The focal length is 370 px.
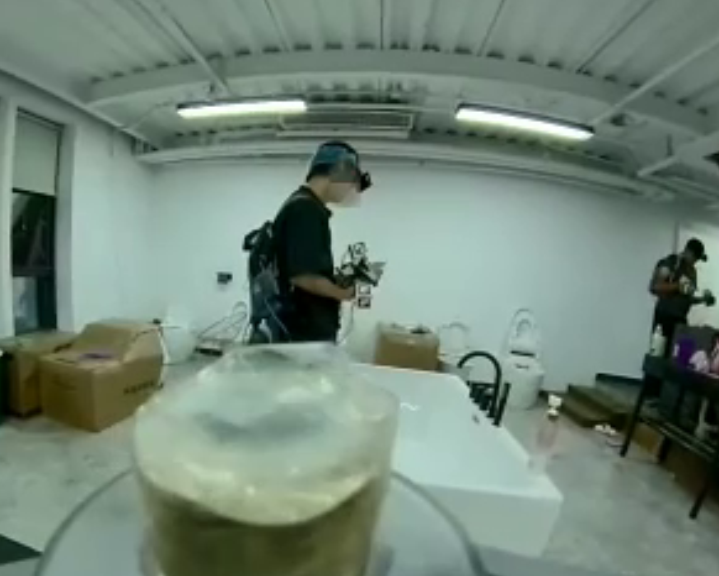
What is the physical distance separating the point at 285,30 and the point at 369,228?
225.4cm

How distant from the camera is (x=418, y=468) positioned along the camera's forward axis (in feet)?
3.612

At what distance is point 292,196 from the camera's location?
1582mm

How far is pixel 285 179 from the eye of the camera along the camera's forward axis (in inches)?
174.59

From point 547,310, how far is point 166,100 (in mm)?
4705

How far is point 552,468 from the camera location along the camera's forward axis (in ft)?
8.120

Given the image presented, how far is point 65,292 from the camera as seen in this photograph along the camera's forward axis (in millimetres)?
2931

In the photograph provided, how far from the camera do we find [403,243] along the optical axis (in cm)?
436.8

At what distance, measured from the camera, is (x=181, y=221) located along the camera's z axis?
173.61 inches

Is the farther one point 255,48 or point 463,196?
point 463,196

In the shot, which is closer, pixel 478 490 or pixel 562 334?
pixel 478 490

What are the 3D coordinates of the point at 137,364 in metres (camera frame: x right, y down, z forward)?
(-1.577, 0.515, 2.308)

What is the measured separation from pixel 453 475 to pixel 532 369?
132.43 inches

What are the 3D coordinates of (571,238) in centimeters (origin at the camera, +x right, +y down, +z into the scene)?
(245.9, -62.1, 439.5)

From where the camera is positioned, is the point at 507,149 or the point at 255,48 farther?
the point at 507,149

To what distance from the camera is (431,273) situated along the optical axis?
4376 millimetres

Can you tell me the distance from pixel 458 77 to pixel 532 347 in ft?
9.492
